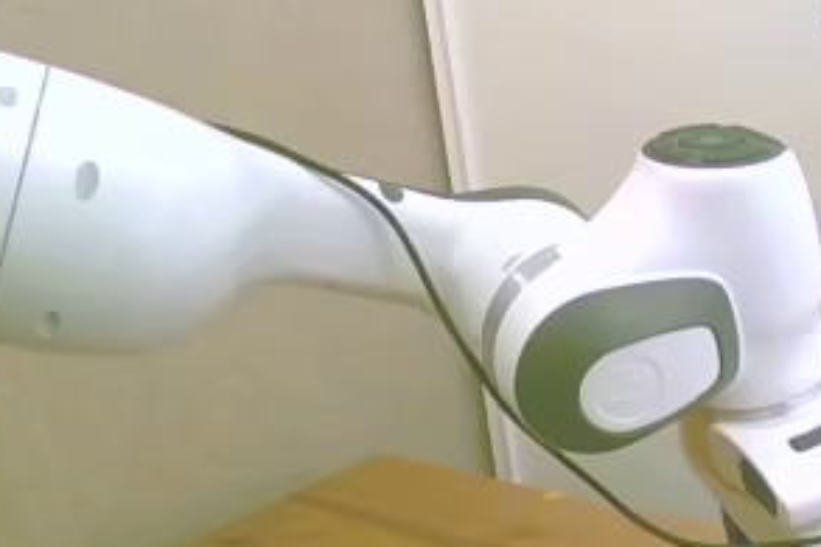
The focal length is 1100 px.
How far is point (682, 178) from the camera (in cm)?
49.9
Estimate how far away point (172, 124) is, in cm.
41.7
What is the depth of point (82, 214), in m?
0.383
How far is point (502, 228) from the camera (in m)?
0.572
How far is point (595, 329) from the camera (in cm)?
48.6
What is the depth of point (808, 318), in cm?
53.7
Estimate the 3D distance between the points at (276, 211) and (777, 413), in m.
0.262
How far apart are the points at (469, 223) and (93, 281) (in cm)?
22.8
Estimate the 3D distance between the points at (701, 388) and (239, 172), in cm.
22.6
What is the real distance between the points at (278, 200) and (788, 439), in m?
0.272
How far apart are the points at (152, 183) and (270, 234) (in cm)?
10.2
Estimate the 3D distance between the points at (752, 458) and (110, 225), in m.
0.319
